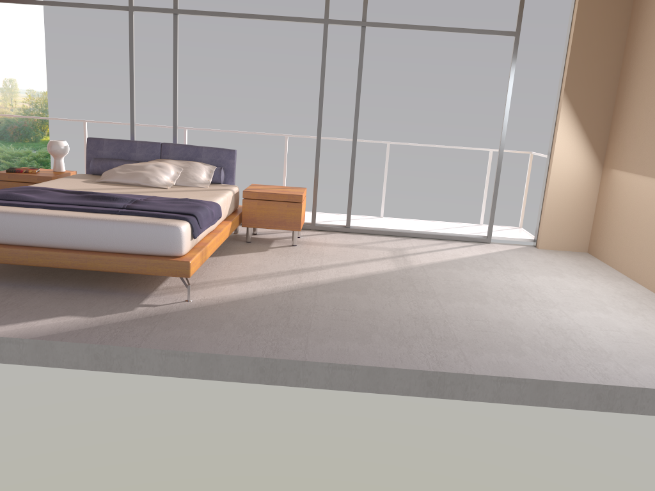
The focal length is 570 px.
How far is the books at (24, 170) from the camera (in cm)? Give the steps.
Edges: (5, 169), (39, 170)
Actual size ≈ 37.1 cm
Apparent size = sqrt((39 - 5)^2 + (170 - 169)^2) = 34 px
Depth = focal length * actual size / apparent size = 570 * 37.1 / 34 = 622.0 cm
